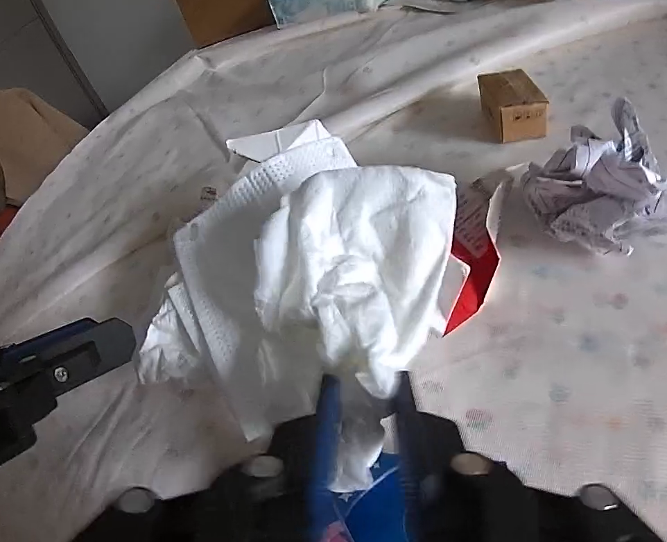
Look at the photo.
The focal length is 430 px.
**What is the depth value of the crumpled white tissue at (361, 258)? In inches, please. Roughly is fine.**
I'd say 5 inches.

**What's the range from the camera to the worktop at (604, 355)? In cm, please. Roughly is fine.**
About 14 centimeters.

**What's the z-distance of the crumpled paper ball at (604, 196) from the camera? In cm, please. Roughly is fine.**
It's roughly 13 centimeters from the lens.

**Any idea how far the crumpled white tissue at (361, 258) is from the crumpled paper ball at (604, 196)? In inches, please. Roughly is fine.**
Somewhere around 4 inches.

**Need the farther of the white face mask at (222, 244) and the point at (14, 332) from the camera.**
The point at (14, 332).

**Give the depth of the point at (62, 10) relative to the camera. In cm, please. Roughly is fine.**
Its depth is about 121 centimeters.

